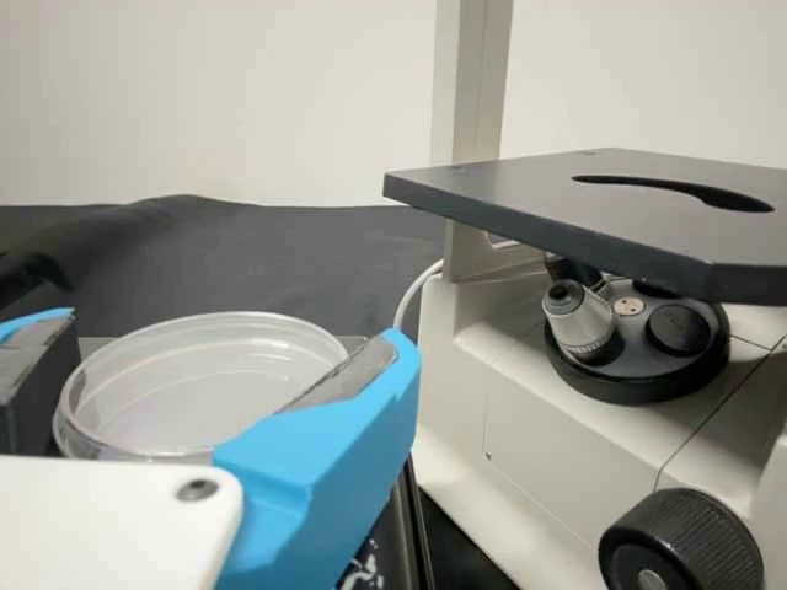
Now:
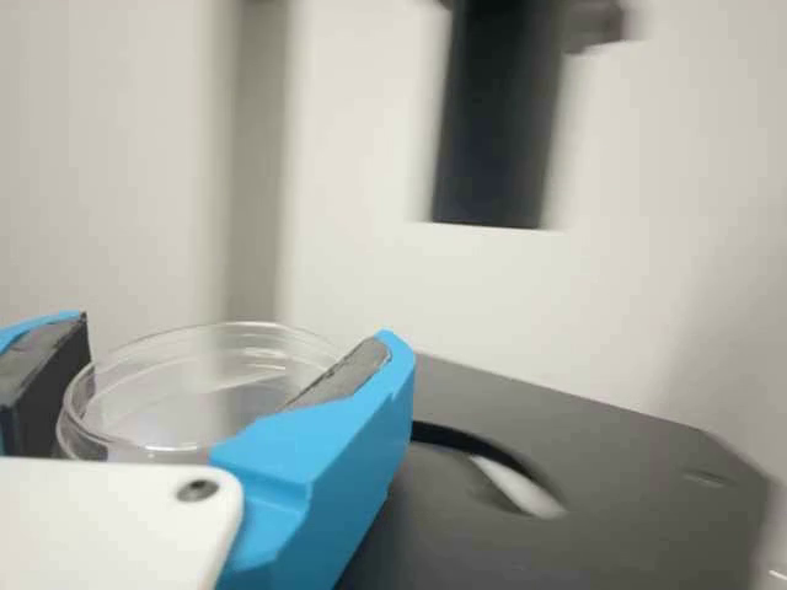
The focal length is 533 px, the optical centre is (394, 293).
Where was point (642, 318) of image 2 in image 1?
out of view
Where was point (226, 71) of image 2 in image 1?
out of view
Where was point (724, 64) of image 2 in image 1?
out of view
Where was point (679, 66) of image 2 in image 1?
out of view
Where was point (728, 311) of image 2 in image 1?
out of view
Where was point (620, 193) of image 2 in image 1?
out of view
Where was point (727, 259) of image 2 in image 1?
out of view
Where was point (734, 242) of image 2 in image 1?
out of view
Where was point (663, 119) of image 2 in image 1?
out of view
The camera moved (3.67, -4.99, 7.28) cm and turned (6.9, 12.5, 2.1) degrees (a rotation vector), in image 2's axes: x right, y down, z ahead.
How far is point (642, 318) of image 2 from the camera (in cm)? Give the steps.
In image 1: out of view, so can't triangulate
Estimated depth ≈ 35.7 cm
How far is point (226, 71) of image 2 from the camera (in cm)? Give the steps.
In image 1: out of view, so can't triangulate
Estimated depth ≈ 25.5 cm
